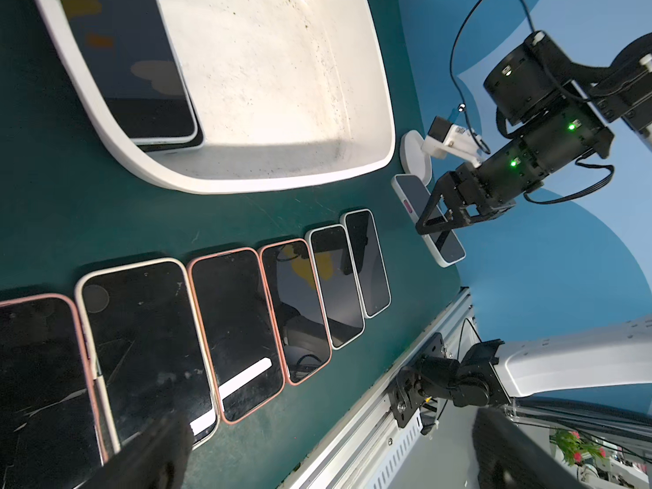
Looking down the gripper's axis, how far ahead of the tips is the pink phone seen at (7, 418)?
=> 2.0 inches
How do I reposition the tool tip sideways and up or down so it's aimed at the pink phone seen at (7, 418)?
=> left 7.7 inches, then down 3.1 inches
